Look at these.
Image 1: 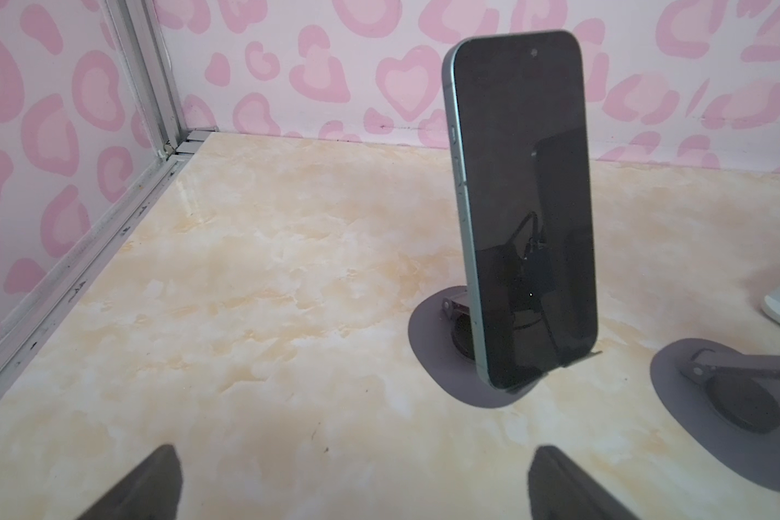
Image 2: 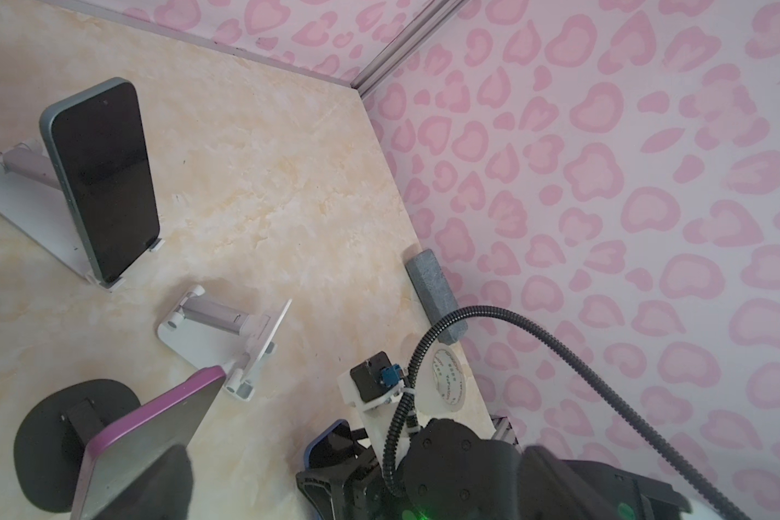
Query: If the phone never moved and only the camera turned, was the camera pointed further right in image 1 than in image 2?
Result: no
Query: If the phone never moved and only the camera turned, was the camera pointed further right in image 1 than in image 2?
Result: no
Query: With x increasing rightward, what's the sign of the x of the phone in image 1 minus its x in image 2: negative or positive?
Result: positive
